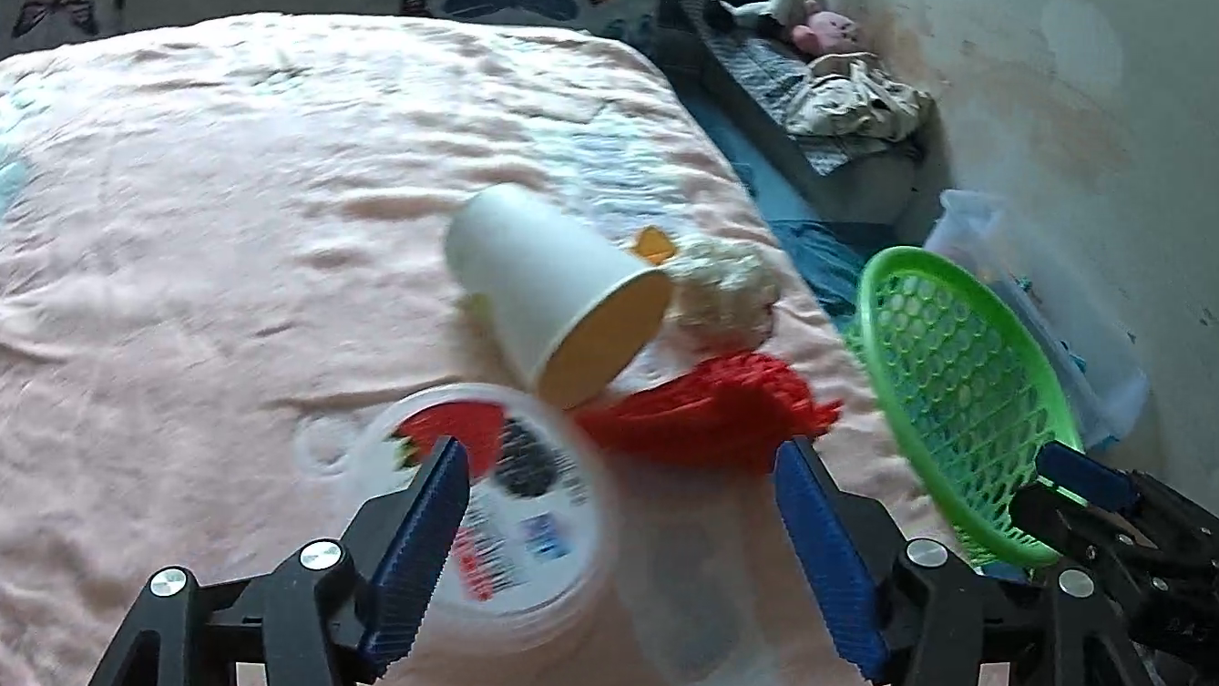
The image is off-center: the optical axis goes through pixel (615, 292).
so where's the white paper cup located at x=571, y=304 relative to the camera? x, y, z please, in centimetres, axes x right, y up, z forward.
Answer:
[-1.6, -0.1, 19.7]
